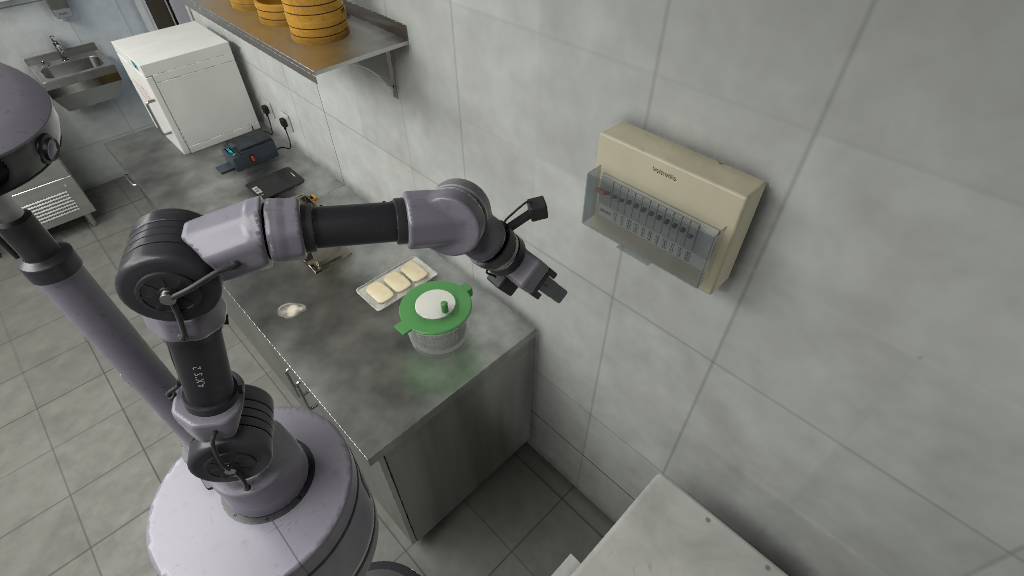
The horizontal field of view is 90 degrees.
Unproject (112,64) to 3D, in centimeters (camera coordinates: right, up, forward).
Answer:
(-254.9, 142.6, 331.2)

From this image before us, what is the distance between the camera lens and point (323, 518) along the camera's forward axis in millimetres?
876

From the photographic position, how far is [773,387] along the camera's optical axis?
1.148 meters

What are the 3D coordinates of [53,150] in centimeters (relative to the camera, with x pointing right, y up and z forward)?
(-48.2, 14.4, 54.5)

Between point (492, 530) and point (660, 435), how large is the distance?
943 mm

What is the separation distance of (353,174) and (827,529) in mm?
2077

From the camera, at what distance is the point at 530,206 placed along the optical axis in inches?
27.08

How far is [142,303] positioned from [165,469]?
226.4 centimetres

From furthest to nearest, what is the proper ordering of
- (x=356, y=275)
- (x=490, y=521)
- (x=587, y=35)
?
(x=490, y=521) → (x=356, y=275) → (x=587, y=35)

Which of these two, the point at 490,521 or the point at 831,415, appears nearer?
the point at 831,415

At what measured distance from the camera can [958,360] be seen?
2.741 ft

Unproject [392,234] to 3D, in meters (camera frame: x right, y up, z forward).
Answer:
(-0.140, 0.063, 0.610)

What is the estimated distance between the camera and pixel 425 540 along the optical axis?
82.71 inches

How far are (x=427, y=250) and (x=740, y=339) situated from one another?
4.167ft

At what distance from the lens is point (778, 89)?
0.824 meters

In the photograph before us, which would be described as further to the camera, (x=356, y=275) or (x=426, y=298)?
(x=356, y=275)

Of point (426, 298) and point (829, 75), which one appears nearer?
point (829, 75)

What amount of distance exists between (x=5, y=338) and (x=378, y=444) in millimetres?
2783

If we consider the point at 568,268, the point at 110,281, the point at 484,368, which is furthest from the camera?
the point at 110,281

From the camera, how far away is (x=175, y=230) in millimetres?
553

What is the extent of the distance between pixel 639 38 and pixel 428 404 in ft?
3.697

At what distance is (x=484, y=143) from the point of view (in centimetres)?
146.1

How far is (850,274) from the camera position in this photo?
35.12 inches
